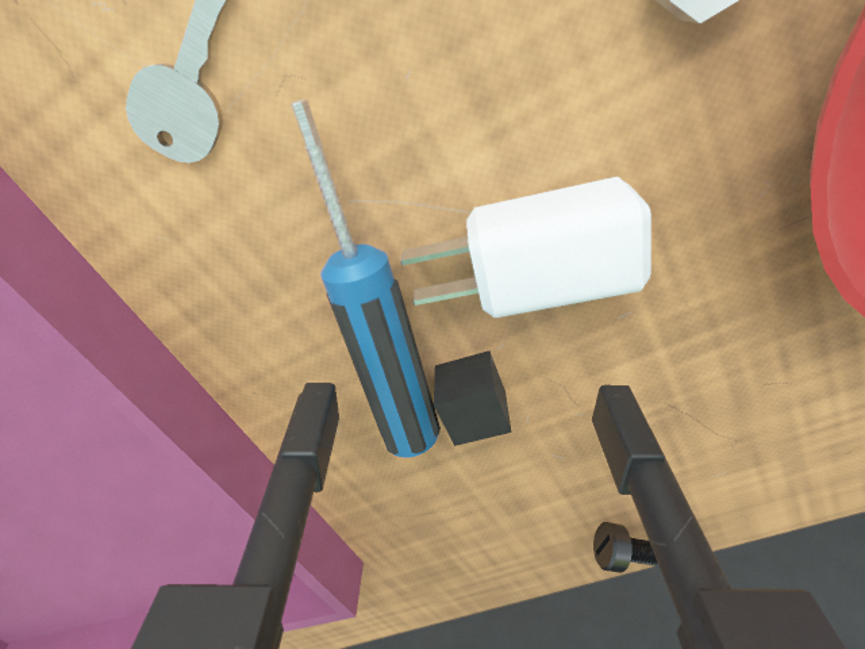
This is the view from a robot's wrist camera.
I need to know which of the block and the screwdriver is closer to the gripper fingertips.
The block
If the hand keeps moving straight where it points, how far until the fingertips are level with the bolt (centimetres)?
~0.7 centimetres
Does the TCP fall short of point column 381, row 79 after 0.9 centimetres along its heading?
Yes
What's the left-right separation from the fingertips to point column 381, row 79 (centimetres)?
Left by 2.2 centimetres
